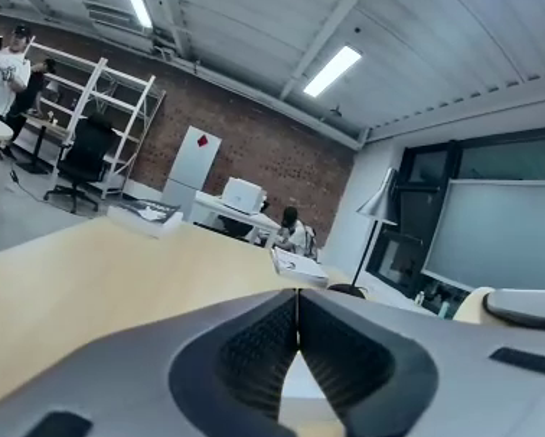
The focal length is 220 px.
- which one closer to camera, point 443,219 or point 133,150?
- point 443,219
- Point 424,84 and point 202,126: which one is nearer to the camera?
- point 424,84
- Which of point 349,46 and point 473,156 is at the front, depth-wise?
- point 349,46
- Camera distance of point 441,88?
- 1.8 m
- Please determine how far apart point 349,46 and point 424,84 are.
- 1.2 m
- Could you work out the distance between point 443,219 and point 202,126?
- 4.1 m
